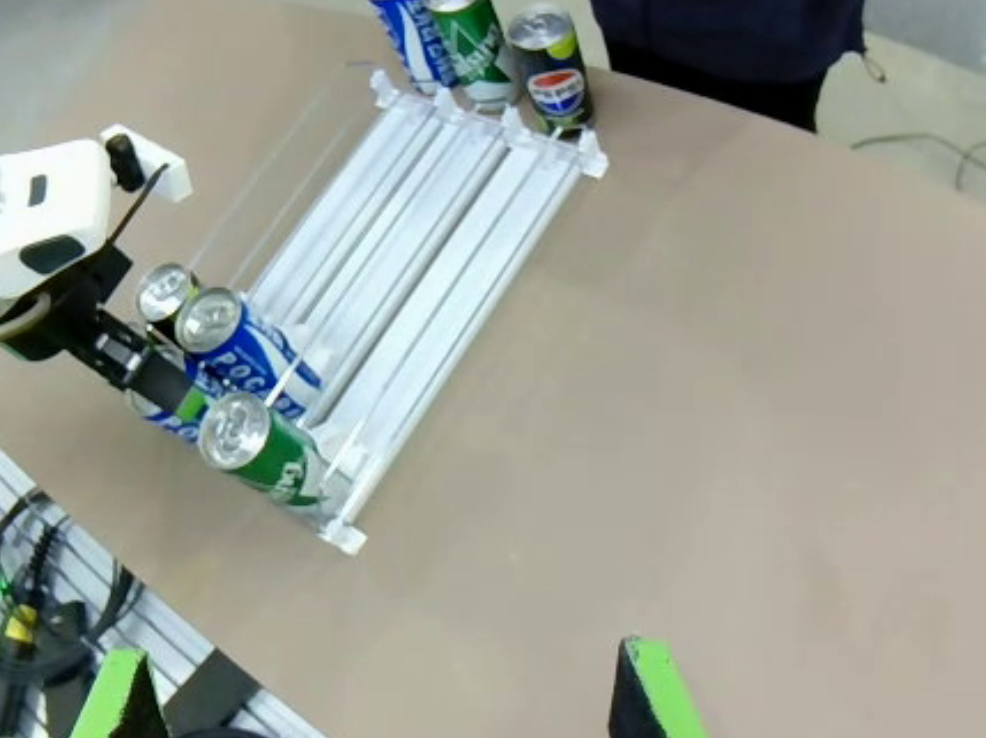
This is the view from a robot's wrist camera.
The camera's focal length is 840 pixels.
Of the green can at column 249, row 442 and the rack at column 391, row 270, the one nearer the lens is the green can.
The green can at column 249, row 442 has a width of 0.05m.
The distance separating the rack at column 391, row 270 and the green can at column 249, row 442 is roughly 0.24m.
